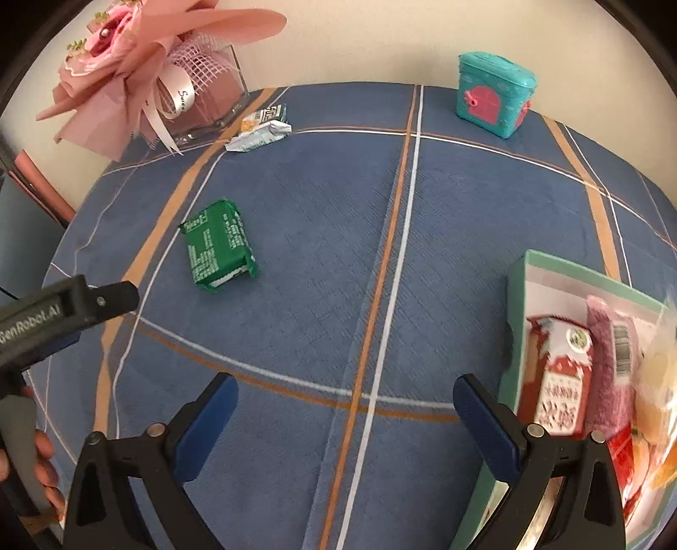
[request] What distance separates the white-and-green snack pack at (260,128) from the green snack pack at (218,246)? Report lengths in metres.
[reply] 0.145
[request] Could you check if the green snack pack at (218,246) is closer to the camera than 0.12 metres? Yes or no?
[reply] No.
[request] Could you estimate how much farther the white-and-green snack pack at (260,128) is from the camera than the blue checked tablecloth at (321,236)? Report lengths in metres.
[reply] 0.033
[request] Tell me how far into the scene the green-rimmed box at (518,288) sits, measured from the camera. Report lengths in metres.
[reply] 0.125
